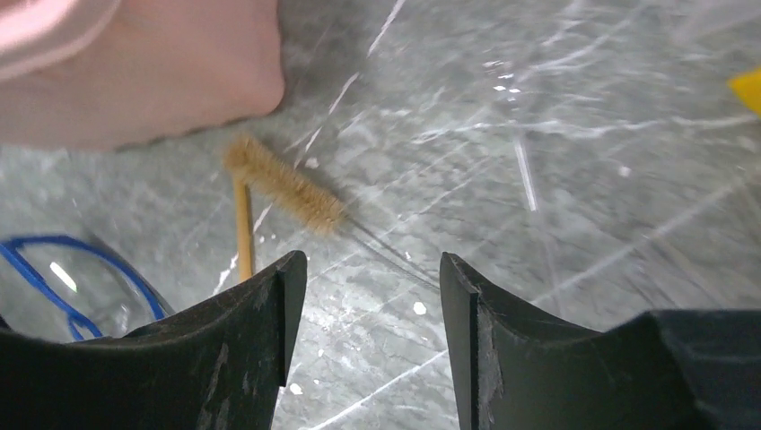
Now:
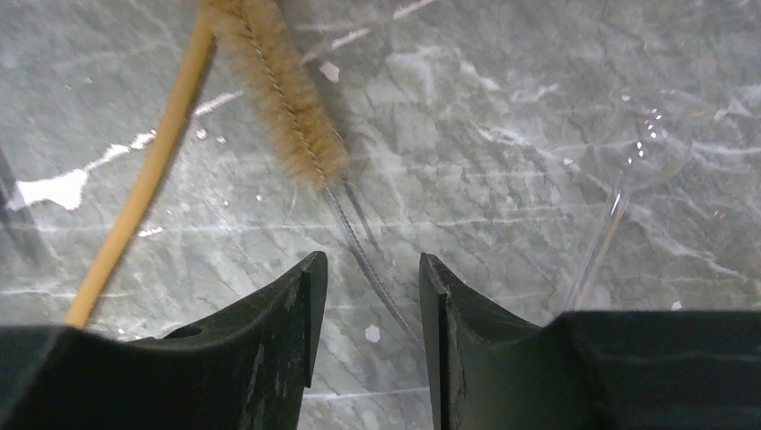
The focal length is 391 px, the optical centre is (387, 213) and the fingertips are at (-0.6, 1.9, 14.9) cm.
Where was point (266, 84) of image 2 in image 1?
[276, 189]
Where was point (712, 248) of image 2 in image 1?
[621, 116]
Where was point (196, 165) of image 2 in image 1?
[266, 259]
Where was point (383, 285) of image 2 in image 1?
[408, 271]
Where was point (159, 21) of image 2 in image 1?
[217, 193]
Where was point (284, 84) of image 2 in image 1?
[285, 183]
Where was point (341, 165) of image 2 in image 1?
[340, 209]
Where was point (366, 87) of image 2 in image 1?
[335, 158]
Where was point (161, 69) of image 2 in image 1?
[227, 217]
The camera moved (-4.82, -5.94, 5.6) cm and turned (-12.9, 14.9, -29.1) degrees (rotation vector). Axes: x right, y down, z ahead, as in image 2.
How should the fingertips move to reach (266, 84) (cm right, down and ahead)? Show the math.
Match in image 1: (276, 189)
Lens distortion: small
With the camera's turn undone = (276, 189) rotated by (12.9, -14.9, 29.1) degrees = (204, 3)
Disparity in y = 3 - 84 = -81 px
Pixels from centre = 3 - 213 = -210 px
Depth = (focal length × move down - pixels from centre × move ahead) / disparity = (391 × (-5.94) - (-210) × 5.6) / (-81) = (-2322.54 - (-1176)) / (-81) = -1146.54 / (-81) = 14.2 cm
Right of the camera = (x - centre x) × depth / focal length = (266 - 387) × 14.2 / 391 = -4.4 cm
Down from the camera = (y - centre y) × depth / focal length = (84 - 213) × 14.2 / 391 = -4.7 cm
Offset = (right, down, depth) - fingertips = (-4.4, -4.7, 14.2) - (-0.6, 1.9, 14.9) = (-3.8, -6.6, -0.7) cm
Would the fingertips close on that exact spot? no
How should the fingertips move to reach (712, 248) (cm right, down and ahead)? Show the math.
Match in image 1: (621, 116)
Lens distortion: small
With the camera's turn undone = (621, 116) rotated by (12.9, -14.9, 29.1) degrees = (546, 134)
Disparity in x = 546 - 712 = -166 px
Pixels from centre = 546 - 387 = 159 px
Depth = (focal length × move right - pixels from centre × move ahead) / disparity = (391 × (-4.82) - 159 × 5.6) / (-166) = (-1884.62 - 890.4) / (-166) = -2775.02 / (-166) = 16.7 cm
Right of the camera ≈ 14.1 cm
Down from the camera ≈ 1.5 cm
Offset = (right, down, depth) - fingertips = (14.1, 1.5, 16.7) - (-0.6, 1.9, 14.9) = (14.7, -0.4, 1.8) cm
Would the fingertips close on that exact spot? no
